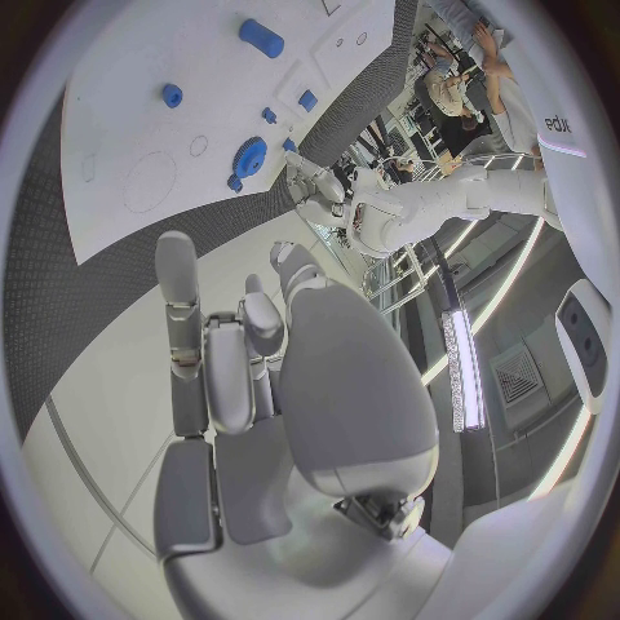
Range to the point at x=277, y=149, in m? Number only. 0.283
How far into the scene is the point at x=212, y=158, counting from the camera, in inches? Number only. 7.2
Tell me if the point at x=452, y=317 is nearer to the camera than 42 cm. No.
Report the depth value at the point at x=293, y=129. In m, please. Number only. 0.264
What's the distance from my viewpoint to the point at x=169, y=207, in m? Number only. 0.183
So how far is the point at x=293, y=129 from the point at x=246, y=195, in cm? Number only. 15.5
